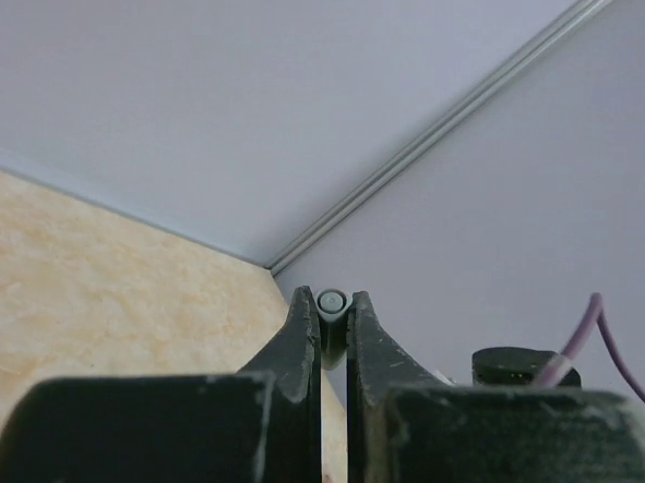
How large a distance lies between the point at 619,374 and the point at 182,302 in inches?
25.90

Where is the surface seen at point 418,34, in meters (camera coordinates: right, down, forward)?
(0.151, -0.326, 0.665)

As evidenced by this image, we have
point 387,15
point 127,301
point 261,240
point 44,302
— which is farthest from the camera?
point 261,240

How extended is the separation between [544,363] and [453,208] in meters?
0.562

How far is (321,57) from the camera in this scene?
60.9cm

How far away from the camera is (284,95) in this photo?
63.0cm

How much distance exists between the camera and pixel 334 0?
551 mm

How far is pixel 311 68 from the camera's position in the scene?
2.021 feet

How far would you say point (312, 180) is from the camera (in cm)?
81.7

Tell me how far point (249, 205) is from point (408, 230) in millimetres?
316

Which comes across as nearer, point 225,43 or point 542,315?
point 225,43

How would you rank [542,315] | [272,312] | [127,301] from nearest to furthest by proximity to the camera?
1. [127,301]
2. [542,315]
3. [272,312]

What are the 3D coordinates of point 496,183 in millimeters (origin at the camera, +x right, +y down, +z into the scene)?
(329, -109, 796)

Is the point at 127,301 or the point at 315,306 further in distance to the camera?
the point at 127,301

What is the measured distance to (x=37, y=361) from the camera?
0.361 meters

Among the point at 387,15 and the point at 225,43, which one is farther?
the point at 387,15

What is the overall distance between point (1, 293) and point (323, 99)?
0.490 metres

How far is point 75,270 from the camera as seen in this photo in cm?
46.5

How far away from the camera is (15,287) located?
1.286 ft

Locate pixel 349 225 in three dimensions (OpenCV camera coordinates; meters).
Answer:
(0.059, -0.035, 0.914)

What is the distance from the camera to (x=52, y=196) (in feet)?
1.694

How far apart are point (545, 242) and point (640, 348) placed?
21.4cm

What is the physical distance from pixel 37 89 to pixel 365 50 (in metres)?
0.428
